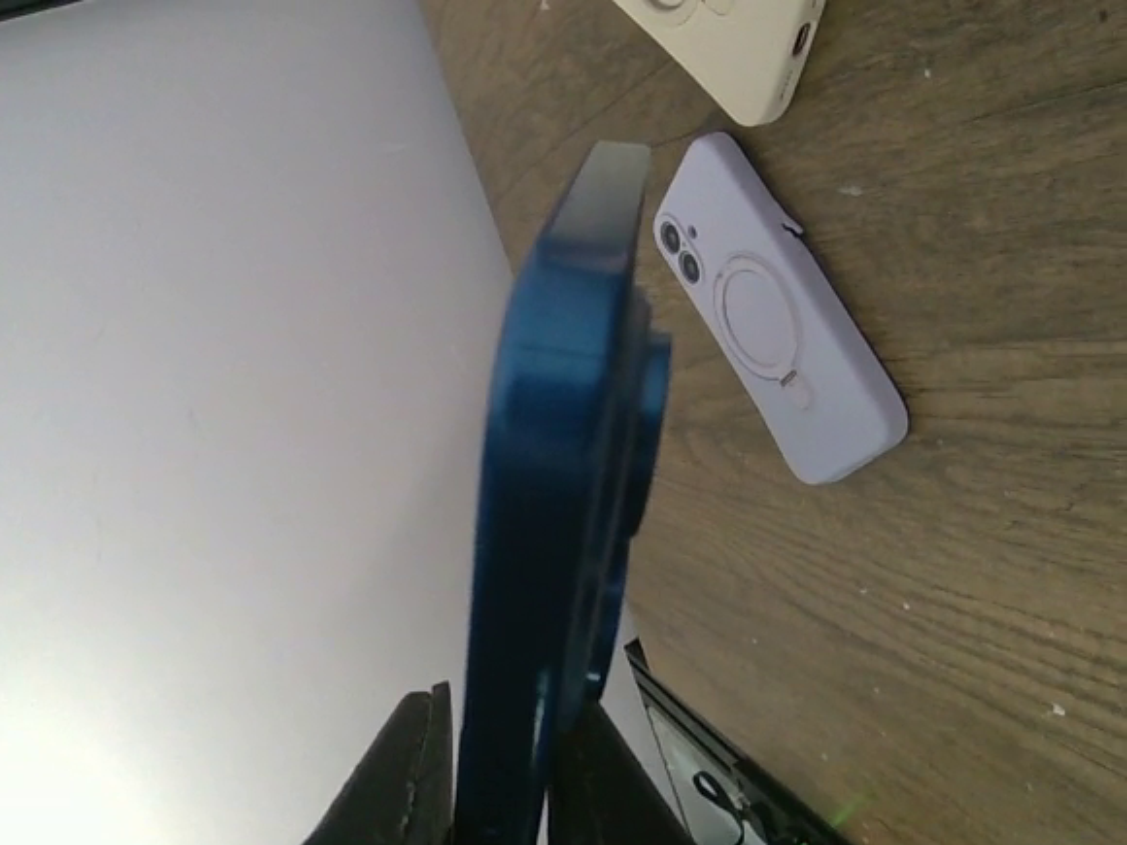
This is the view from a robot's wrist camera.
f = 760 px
What is the distance between the phone case at x=830, y=406 and the beige case at x=735, y=47, measured point to point? (in cm) Leave out the unit. 14.2
depth from camera for the phone case at x=830, y=406
(in cm) Leave out the unit. 30.8
How long does the phone case at x=830, y=406 measure from end to end? (in cm) Leave out the unit. 15.2
